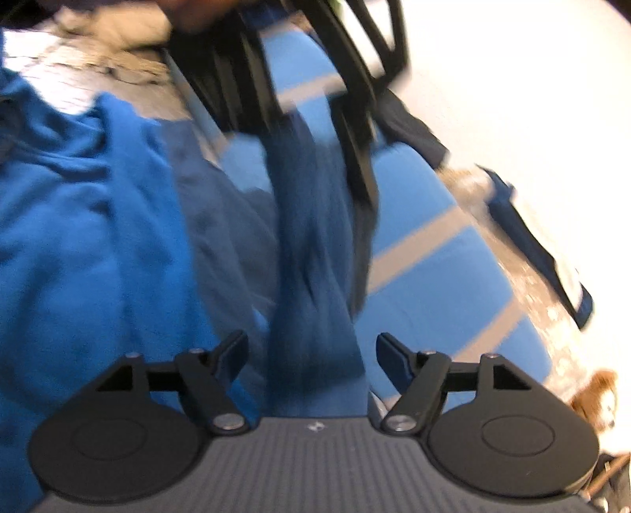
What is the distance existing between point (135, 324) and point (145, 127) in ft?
0.896

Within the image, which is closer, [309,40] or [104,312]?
[104,312]

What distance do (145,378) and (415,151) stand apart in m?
0.569

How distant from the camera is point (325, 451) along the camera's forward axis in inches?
1.89

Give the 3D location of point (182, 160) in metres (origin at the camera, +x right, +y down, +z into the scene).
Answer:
(-0.181, -0.147, 0.362)

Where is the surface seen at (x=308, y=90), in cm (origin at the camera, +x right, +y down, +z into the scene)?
(-0.9, -34.7, 50.8)

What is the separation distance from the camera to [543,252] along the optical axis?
1.504 feet

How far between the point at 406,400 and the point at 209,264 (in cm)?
27.1

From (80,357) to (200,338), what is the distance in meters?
0.102

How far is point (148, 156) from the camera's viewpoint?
0.299m

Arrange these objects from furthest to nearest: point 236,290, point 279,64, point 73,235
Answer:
point 279,64 → point 236,290 → point 73,235

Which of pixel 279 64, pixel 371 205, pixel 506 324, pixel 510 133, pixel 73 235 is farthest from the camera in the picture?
pixel 510 133

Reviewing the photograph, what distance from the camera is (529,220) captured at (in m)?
0.467

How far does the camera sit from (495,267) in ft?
1.529

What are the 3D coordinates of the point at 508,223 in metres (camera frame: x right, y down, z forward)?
(0.397, -0.085, 0.495)

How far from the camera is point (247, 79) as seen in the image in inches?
4.57

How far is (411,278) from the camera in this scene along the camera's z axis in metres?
0.470

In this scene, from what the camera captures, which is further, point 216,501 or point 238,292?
point 238,292

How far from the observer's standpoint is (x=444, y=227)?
47.6 centimetres

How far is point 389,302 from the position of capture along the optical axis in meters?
0.472

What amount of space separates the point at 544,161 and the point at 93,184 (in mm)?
953

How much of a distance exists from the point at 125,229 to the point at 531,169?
889 millimetres
